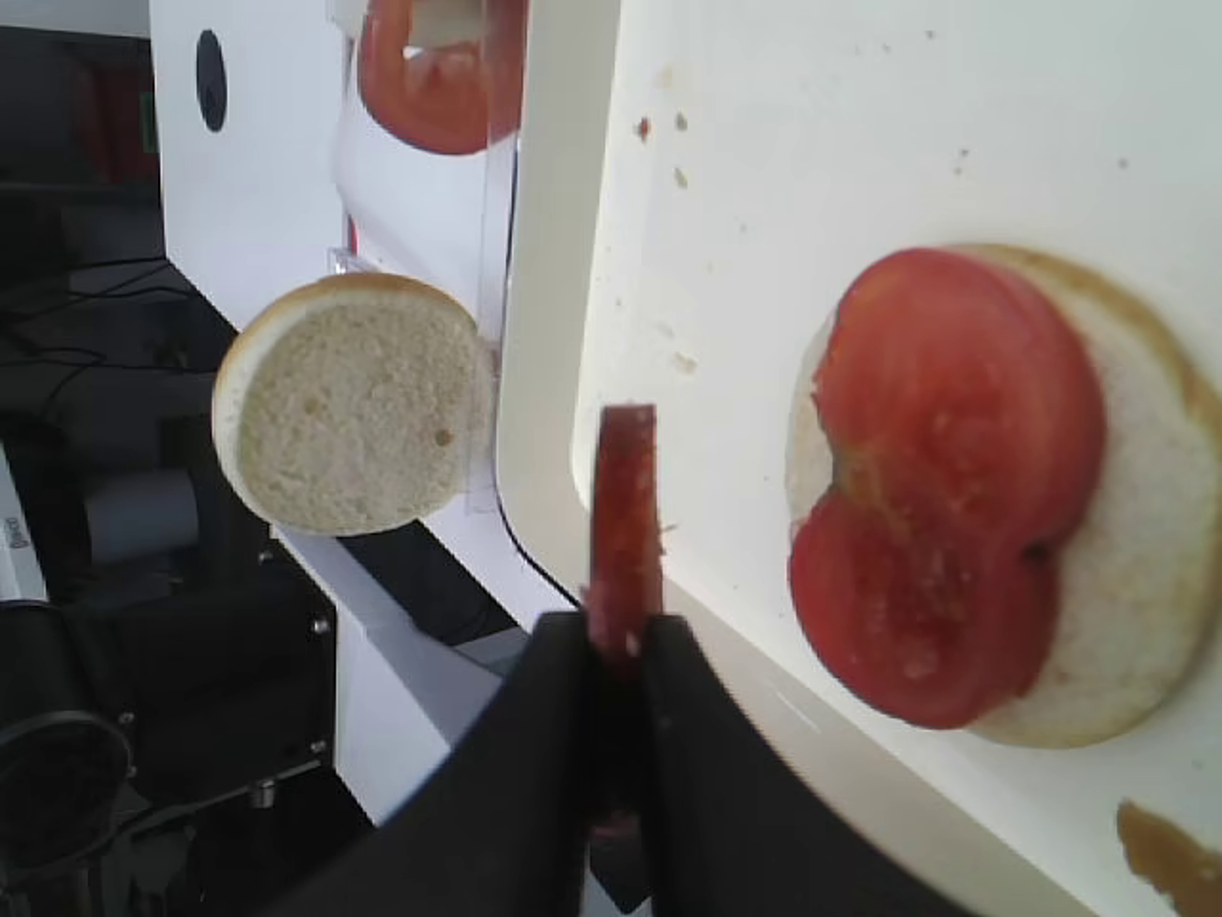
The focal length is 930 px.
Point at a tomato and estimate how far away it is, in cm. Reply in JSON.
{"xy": [957, 390], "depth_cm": 16.2}
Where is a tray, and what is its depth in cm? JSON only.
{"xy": [825, 134], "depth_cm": 20.5}
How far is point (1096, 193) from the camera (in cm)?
16.1
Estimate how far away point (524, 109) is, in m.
0.255
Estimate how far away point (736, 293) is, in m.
0.233
